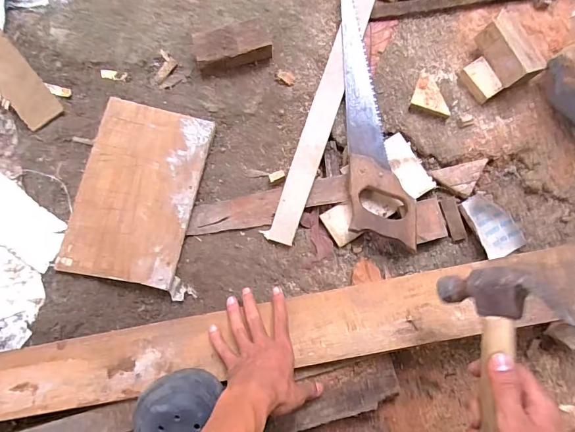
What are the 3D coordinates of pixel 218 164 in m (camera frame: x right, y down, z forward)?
(-0.108, -0.079, 0.612)

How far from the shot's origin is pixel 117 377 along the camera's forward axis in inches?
20.30

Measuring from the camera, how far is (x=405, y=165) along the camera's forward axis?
1.991 feet

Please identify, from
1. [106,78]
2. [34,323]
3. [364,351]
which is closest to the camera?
[364,351]

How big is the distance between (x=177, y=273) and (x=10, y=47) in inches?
17.83

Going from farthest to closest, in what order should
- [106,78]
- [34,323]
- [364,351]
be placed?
[106,78] → [34,323] → [364,351]

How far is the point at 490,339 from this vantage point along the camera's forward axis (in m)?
0.366

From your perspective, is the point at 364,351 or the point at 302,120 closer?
the point at 364,351

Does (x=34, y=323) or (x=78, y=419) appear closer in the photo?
(x=78, y=419)

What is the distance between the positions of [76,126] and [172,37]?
0.209 m

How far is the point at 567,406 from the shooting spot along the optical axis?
53.8 cm

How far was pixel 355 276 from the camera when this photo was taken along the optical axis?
1.898 feet

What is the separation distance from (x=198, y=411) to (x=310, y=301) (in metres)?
0.186

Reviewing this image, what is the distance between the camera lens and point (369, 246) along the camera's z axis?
1.979 ft

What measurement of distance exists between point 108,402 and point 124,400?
0.020 m

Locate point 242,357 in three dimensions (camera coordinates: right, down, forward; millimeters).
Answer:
(-55, 174, 484)

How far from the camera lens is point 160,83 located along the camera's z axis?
2.076ft

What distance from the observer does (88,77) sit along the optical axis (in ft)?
2.091

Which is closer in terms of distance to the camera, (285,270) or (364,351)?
(364,351)

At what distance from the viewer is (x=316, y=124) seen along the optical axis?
0.606 metres

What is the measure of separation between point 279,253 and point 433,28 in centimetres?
44.2

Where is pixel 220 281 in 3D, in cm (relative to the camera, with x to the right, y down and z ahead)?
(-10.0, 9.7, 58.3)

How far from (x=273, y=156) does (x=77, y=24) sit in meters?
0.391
